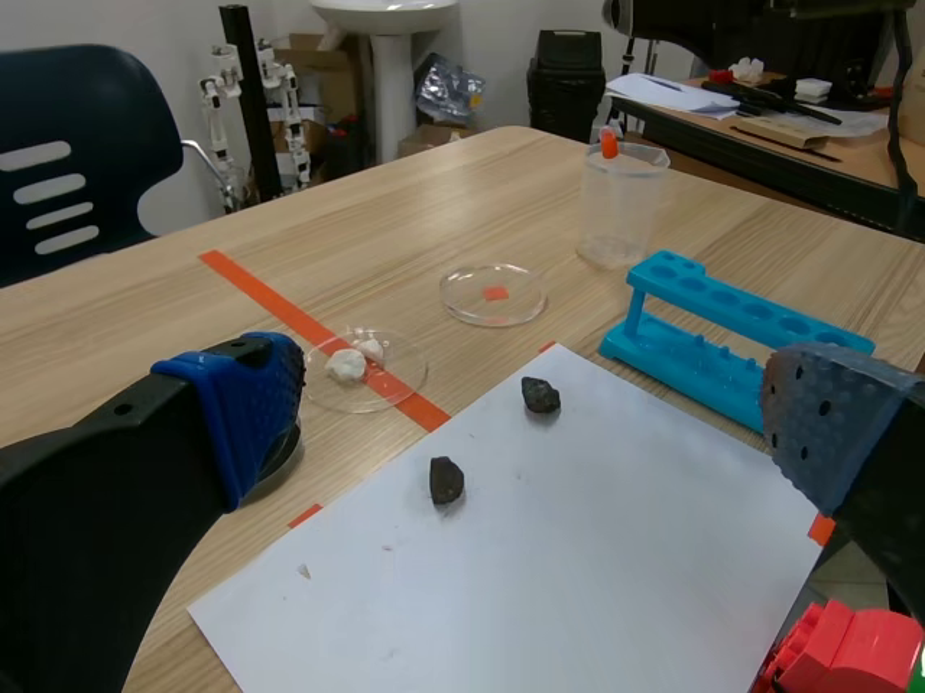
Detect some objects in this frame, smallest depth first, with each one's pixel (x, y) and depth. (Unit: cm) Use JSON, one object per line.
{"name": "red plastic block", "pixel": [879, 651], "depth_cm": 21.2}
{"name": "red plastic block", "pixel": [815, 640], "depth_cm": 22.7}
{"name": "white paper sheet", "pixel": [571, 529], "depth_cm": 30.9}
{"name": "dark rock", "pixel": [445, 478], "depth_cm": 31.4}
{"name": "dark rock", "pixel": [541, 397], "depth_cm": 36.8}
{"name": "blue test tube rack", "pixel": [711, 376], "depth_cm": 39.2}
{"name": "white cotton ball", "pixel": [346, 365], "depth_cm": 39.4}
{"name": "clear petri dish", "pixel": [403, 370], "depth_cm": 41.0}
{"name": "white cotton ball", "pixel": [370, 348], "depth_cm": 41.1}
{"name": "clear plastic beaker", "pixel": [620, 194], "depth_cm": 48.6}
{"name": "clear petri dish", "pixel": [490, 295], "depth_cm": 48.7}
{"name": "cardboard box", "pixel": [786, 133], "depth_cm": 80.7}
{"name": "white paper sheet", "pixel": [854, 123], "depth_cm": 86.1}
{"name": "dark blue chair", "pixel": [85, 130], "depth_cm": 94.4}
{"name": "white paper sheet", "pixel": [643, 88], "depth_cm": 105.7}
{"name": "cardboard box", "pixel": [338, 72], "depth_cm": 237.2}
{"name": "cardboard box", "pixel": [427, 137], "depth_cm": 242.8}
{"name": "silver plastic bag", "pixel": [447, 93], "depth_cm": 244.4}

